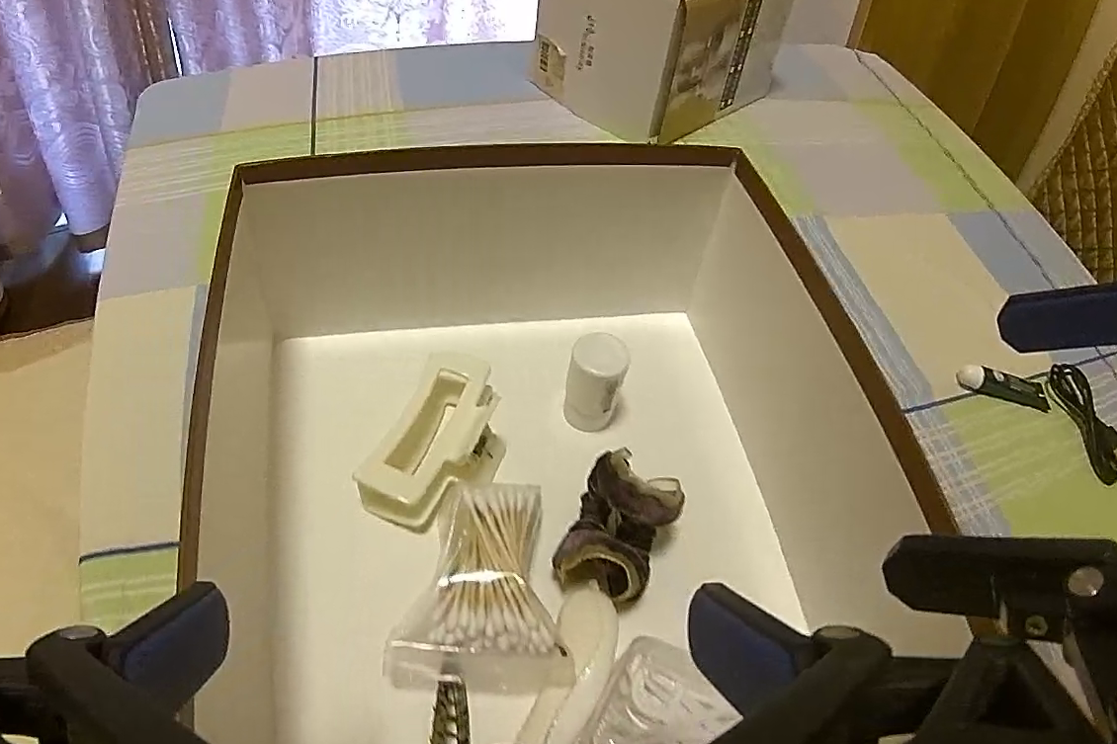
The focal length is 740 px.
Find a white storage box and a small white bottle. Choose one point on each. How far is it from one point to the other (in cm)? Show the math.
White storage box: at (722, 258), depth ≈ 36.4 cm
Small white bottle: at (598, 381), depth ≈ 33.5 cm
Difference in the image plane ≈ 9.9 cm
Depth difference = 36.4 - 33.5 = 2.9 cm
Straight-line distance = sqrt(difference in the image plane^2 + depth difference^2) = sqrt(9.9^2 + 2.9^2) = 10.3 cm
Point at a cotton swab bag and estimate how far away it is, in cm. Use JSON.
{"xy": [484, 574], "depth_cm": 29.6}
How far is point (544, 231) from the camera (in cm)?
36.1
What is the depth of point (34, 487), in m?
0.634
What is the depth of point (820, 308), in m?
0.279
